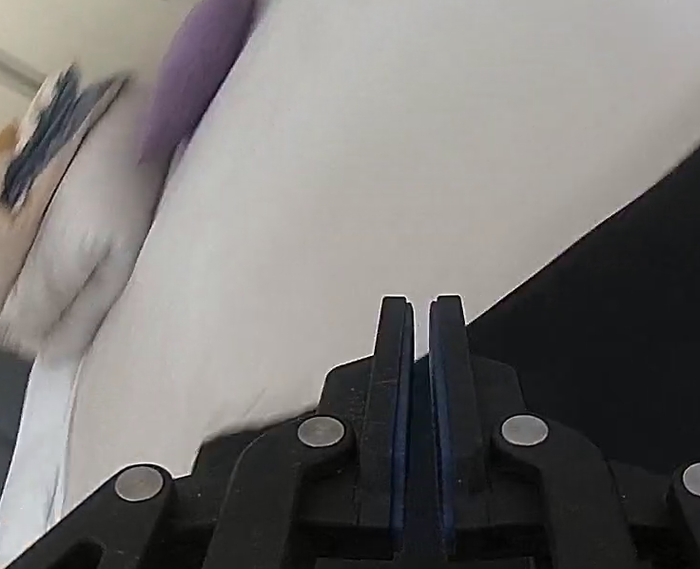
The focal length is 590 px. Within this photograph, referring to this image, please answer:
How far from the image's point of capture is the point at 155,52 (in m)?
2.301

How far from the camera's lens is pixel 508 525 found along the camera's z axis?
74 millimetres

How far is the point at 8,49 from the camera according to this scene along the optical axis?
2.175 meters

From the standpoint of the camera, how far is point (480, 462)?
8.3 cm

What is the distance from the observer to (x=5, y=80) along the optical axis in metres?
2.269

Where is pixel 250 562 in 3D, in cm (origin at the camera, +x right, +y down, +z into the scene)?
(-1.3, 3.4, 6.5)

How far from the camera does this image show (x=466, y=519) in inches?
2.99

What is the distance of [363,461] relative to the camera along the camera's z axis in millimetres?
86

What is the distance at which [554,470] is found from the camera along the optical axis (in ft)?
0.250

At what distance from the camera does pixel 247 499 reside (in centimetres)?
7.5
